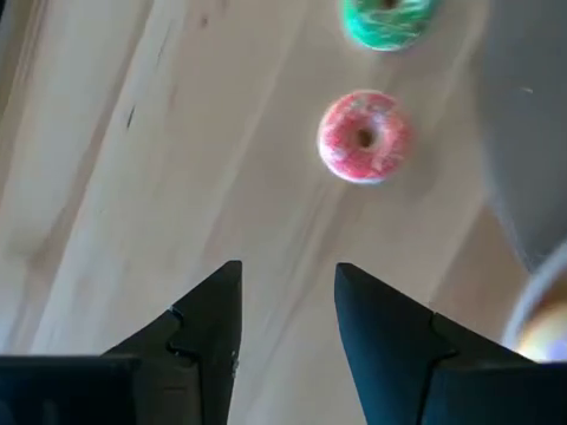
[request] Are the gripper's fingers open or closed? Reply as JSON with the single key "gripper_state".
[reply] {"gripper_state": "open"}
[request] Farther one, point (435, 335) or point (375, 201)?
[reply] point (375, 201)
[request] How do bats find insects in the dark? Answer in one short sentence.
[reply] Many bats make high-pitched calls and listen for the echoes.
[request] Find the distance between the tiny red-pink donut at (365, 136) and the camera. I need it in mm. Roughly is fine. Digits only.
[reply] 206
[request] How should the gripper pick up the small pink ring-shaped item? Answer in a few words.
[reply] Gently, by its outer sides
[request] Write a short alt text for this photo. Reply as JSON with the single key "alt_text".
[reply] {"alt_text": "View from a gripper with two dark fingers over a pale wooden surface with small toy donuts"}
